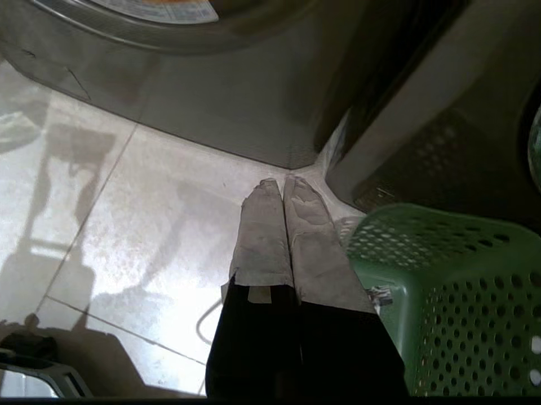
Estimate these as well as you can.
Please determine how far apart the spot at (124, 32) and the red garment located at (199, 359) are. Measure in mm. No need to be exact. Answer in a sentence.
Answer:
I don't see a red garment.
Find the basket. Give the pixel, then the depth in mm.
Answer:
(459, 298), 607 mm
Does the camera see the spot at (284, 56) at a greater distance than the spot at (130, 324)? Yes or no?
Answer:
No
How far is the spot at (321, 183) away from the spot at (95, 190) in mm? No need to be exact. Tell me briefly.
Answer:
Close to 462 mm.
